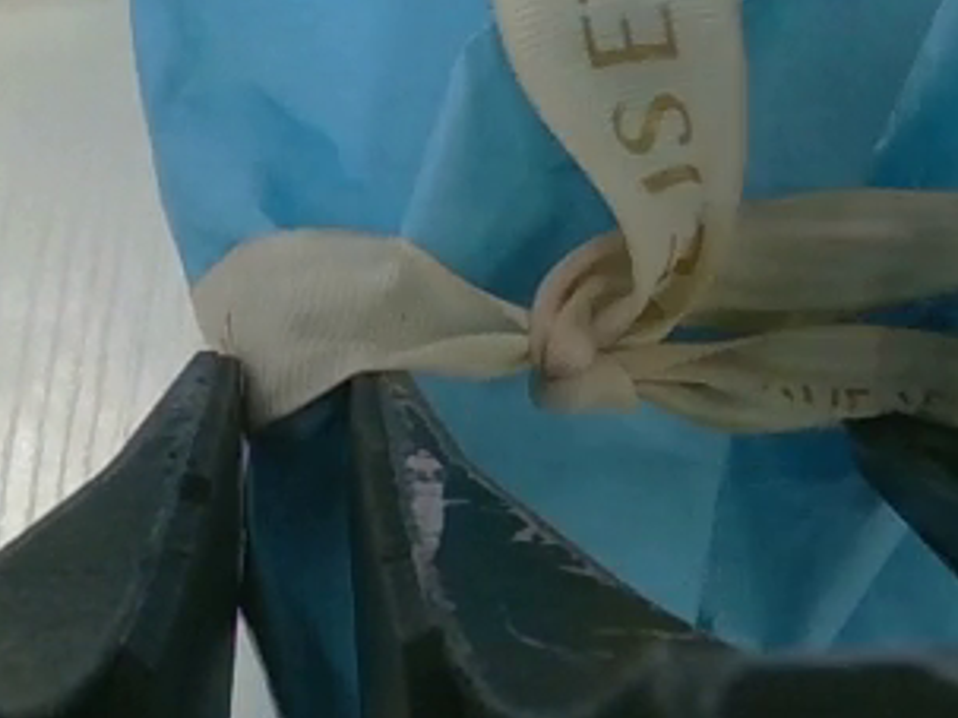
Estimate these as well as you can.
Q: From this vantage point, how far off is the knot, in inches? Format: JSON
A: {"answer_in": 6.0}
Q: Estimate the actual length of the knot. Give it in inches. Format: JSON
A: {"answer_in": 0.7}
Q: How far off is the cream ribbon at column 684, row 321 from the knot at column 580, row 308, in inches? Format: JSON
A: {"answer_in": 0.9}
